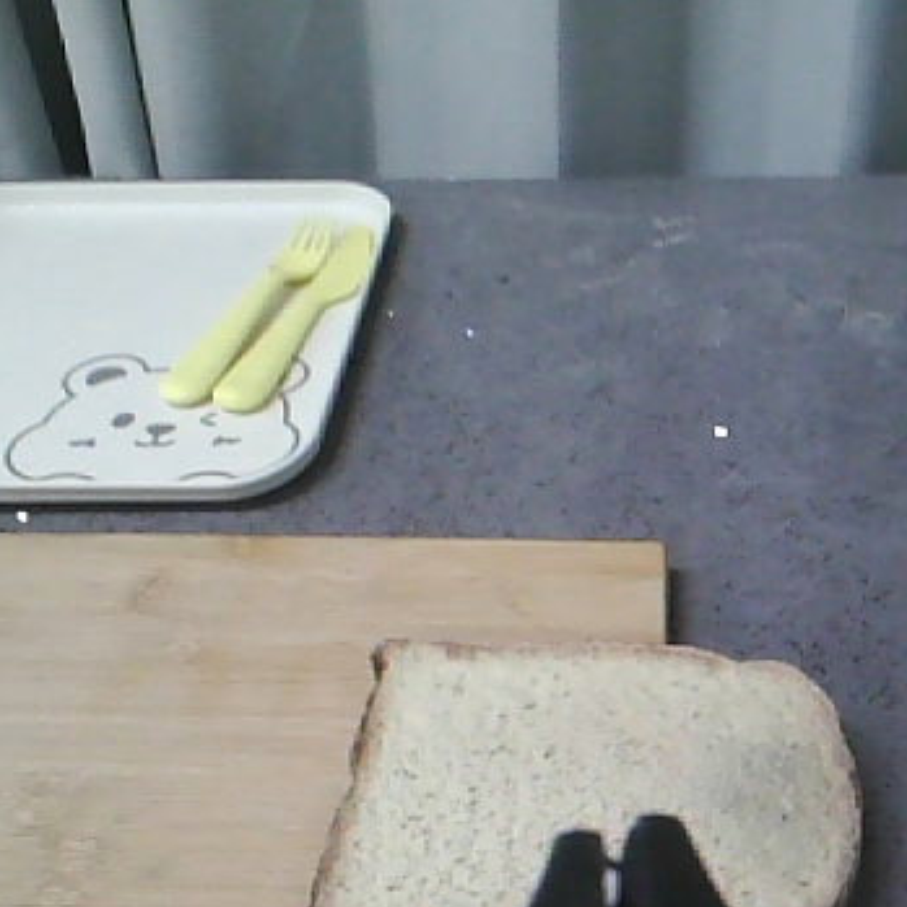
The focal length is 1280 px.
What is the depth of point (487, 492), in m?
0.491
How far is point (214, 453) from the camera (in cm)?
50.5
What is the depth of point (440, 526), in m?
0.477
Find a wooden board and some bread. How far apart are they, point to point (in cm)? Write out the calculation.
Wooden board: pixel (71, 744), depth ≈ 37.8 cm
Bread: pixel (492, 749), depth ≈ 35.1 cm
Gap across the image ≈ 12.6 cm
Depth gap = 37.8 − 35.1 = 2.7 cm
Total distance = √(gap across the image² + depth gap²) = √(12.6² + 2.7²) = 12.9 cm
